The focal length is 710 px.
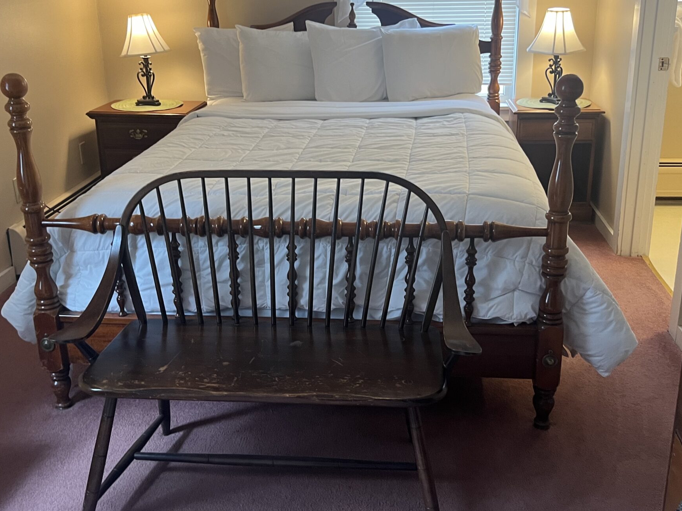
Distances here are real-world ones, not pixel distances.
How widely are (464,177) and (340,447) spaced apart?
92 centimetres

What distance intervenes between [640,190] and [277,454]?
7.27 feet

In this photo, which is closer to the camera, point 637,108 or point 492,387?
point 492,387

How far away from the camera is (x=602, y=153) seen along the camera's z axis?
379 cm

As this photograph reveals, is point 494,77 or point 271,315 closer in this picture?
point 271,315

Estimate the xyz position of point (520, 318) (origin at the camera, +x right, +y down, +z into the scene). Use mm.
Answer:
(519, 179, 2074)

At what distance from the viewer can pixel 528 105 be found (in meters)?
3.82

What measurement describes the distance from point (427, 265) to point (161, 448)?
979mm

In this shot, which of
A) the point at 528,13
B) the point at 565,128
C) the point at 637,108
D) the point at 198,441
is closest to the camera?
the point at 565,128

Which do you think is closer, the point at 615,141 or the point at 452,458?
the point at 452,458

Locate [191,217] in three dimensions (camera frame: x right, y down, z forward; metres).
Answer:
(-0.45, -0.11, 2.14)

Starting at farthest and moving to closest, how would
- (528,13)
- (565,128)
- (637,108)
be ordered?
1. (528,13)
2. (637,108)
3. (565,128)

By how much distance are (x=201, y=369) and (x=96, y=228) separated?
0.61m

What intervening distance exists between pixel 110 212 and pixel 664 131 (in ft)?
10.6

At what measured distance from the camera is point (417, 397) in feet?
5.37

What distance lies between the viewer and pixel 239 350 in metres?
1.86

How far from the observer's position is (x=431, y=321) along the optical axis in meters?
2.04

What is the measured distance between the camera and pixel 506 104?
3.96 metres

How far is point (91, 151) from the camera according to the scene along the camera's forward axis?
4220mm

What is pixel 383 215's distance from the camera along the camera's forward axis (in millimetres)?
2002

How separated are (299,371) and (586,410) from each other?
1089 millimetres

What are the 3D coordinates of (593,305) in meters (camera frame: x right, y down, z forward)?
(0.72, 0.14, 2.05)

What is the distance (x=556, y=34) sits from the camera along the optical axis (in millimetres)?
3636
